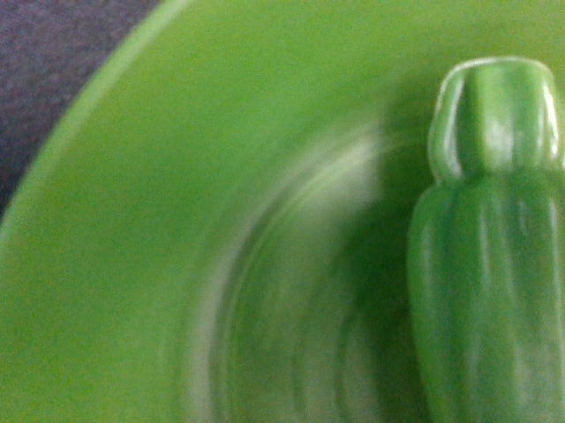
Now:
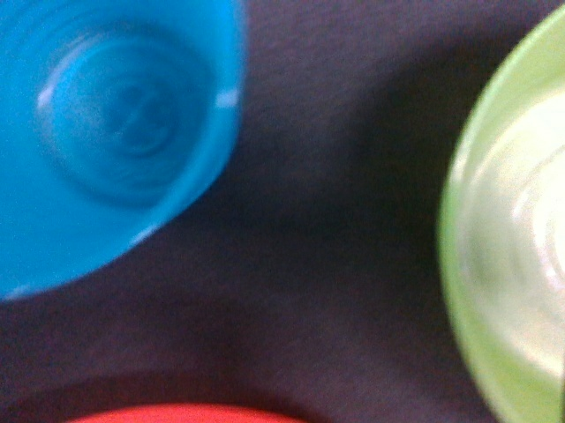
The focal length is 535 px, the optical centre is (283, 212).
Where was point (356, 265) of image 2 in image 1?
out of view
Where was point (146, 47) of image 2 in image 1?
out of view
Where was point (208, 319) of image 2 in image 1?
out of view
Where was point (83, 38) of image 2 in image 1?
out of view
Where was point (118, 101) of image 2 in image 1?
out of view
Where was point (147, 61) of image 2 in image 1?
out of view
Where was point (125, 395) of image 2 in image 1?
out of view
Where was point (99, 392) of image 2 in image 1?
out of view
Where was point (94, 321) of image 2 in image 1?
out of view
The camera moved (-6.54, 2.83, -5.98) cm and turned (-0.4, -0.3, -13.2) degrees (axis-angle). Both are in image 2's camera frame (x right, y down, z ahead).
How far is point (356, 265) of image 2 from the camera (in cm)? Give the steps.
Same point in image 1: out of view, so can't triangulate
Depth ≈ 15.2 cm
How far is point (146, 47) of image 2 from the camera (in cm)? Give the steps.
Same point in image 1: out of view, so can't triangulate
Depth ≈ 14.9 cm
